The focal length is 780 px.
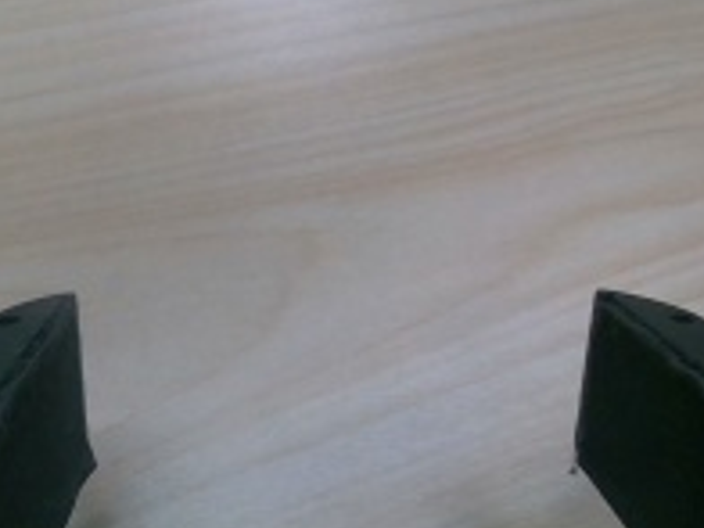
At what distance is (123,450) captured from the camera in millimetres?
116

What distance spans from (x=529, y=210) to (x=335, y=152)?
3.8cm

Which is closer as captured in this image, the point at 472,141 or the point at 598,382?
the point at 598,382

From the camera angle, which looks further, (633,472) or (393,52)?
(393,52)

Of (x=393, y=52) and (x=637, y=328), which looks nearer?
(x=637, y=328)

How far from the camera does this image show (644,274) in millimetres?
150

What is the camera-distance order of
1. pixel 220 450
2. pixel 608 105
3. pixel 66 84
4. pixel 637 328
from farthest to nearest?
pixel 608 105, pixel 66 84, pixel 220 450, pixel 637 328

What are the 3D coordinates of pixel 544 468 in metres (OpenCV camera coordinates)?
(0.030, 0.033, 0.127)

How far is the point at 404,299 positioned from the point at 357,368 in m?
0.016

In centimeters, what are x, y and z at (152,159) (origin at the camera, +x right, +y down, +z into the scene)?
(-3.8, -2.0, 14.5)

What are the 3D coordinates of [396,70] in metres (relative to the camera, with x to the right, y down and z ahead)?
(0.009, -0.040, 0.167)

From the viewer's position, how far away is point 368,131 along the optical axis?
6.18 inches

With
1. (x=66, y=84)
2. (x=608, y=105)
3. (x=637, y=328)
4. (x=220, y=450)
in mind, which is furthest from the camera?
(x=608, y=105)

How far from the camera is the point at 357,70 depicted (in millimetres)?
165

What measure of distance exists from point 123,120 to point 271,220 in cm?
3.6

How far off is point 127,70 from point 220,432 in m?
0.078

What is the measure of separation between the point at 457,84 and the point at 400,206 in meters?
0.035

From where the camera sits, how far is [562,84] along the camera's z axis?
172 mm

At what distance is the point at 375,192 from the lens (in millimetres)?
149

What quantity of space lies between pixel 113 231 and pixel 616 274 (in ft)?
0.300

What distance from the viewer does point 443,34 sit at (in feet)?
0.572

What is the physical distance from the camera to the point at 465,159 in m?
0.157

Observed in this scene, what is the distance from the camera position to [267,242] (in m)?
0.140
